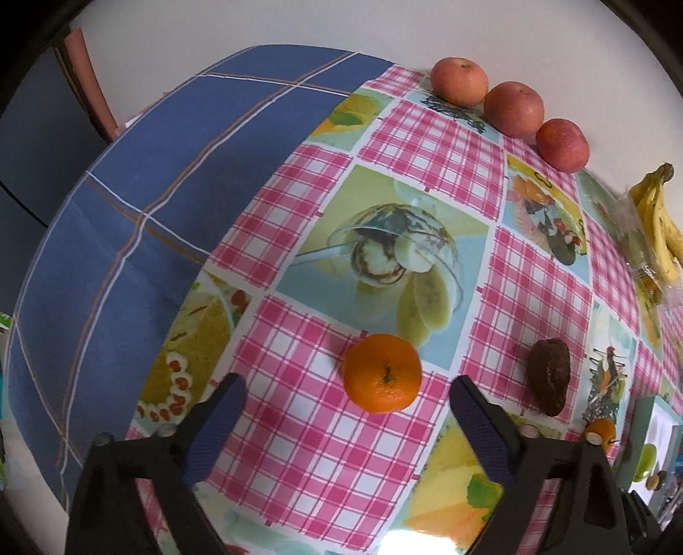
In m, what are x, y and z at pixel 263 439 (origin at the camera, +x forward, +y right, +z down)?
(0.124, -0.045, 0.076)

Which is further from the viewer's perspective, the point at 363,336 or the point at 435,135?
the point at 435,135

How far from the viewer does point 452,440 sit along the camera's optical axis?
13.0cm

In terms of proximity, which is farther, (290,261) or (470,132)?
(470,132)

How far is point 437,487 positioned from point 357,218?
178 millimetres

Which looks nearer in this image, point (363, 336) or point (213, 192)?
point (363, 336)

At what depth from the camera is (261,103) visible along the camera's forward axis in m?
0.209

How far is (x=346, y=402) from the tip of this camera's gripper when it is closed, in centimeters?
2.1

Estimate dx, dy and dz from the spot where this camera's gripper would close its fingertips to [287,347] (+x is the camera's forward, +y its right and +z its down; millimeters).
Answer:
(10, -32, -9)

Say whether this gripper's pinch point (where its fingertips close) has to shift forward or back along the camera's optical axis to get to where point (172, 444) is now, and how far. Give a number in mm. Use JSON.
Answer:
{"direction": "back", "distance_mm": 76}

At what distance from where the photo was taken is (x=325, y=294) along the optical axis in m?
0.152

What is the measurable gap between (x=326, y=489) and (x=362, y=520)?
0.101 feet

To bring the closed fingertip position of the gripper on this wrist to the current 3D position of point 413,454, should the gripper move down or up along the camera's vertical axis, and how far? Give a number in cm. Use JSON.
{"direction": "down", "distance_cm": 5.2}

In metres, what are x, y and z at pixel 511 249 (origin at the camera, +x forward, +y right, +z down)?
(0.170, 0.127, -0.039)

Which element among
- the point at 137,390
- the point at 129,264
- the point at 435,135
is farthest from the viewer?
the point at 435,135

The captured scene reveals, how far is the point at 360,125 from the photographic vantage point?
7.75 inches

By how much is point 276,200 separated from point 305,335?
0.316 feet

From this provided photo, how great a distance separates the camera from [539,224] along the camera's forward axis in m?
0.179

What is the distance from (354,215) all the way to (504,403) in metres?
0.159

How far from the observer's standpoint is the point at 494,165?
19.5 centimetres

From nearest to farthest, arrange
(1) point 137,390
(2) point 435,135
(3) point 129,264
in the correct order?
(1) point 137,390
(3) point 129,264
(2) point 435,135

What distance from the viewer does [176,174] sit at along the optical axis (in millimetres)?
175

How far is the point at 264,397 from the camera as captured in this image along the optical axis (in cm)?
13.2

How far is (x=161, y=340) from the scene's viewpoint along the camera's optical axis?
135 millimetres

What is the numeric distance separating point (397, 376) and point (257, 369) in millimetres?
76

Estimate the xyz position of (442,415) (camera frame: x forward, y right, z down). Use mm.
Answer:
(134, 56, 67)

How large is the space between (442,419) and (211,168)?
0.811 feet
